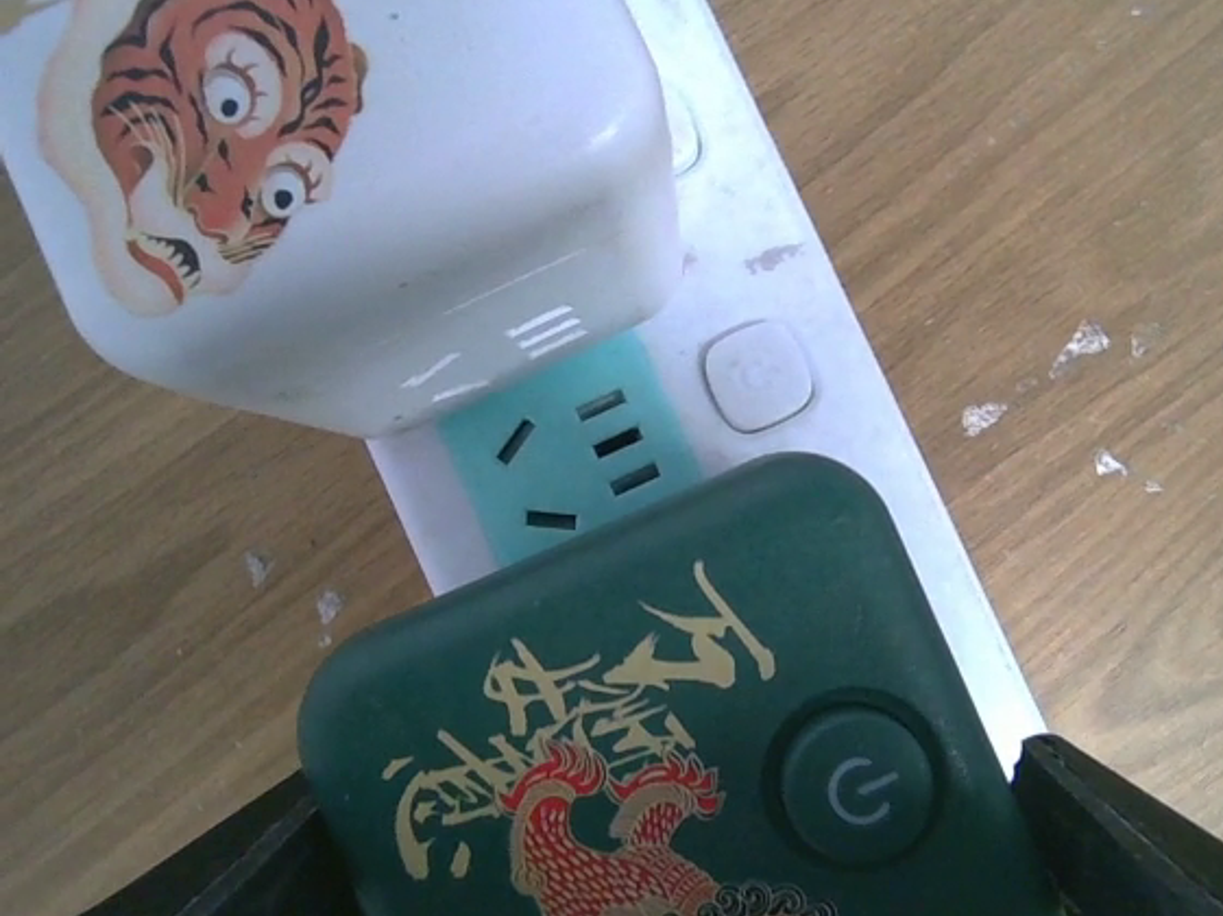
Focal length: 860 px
Width across the round power button at 855,775, please. Around 13 mm, I'd say.
Which is at a greater distance from the camera, the socket at 574,448 or the round power button at 855,775? I think the socket.
Estimate the distance that separates the socket at 574,448 and the round power button at 855,775. Best guess: 72 mm.
